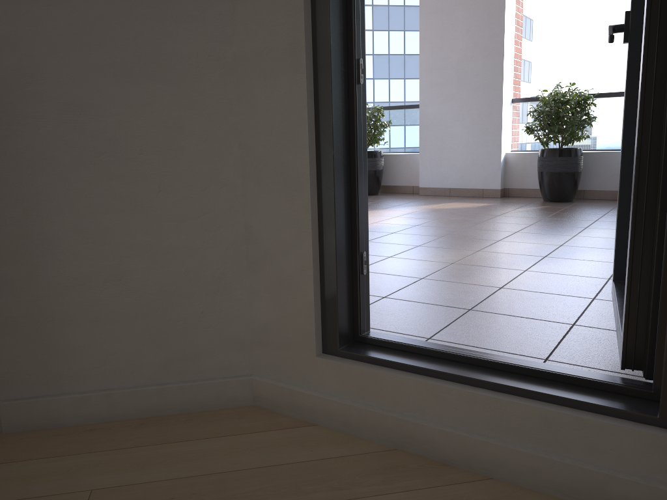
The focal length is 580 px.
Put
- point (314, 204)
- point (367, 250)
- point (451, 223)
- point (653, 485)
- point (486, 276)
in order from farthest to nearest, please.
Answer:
point (451, 223) > point (486, 276) > point (367, 250) > point (314, 204) > point (653, 485)

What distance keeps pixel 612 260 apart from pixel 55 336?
9.22 ft

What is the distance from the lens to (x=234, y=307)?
5.68ft

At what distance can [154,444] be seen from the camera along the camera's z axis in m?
1.57

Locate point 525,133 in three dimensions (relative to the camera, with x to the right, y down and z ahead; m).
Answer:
(2.02, -1.23, 6.05)

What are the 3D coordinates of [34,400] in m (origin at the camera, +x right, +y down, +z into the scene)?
(-0.85, 0.43, 1.65)

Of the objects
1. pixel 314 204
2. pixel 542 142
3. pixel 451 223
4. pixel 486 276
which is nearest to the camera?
pixel 314 204

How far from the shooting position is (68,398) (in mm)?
1668

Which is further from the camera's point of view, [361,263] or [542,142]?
[542,142]

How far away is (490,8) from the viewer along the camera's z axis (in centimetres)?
622

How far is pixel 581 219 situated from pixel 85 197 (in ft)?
13.7

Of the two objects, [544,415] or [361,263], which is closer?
[544,415]

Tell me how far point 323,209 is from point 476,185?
5.38 m

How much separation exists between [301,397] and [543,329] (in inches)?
38.2

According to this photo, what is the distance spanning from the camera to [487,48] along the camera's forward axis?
6.31 metres

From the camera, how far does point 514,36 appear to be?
648cm

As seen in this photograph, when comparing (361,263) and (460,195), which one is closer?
(361,263)

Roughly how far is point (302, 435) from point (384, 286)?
128cm

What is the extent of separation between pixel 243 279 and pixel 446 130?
5.46 metres

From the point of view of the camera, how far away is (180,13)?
156 centimetres

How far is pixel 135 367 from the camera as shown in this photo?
1705 mm

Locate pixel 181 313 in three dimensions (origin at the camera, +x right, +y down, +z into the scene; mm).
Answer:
(-448, 187, 1703)

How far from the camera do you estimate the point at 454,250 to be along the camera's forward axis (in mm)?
3586
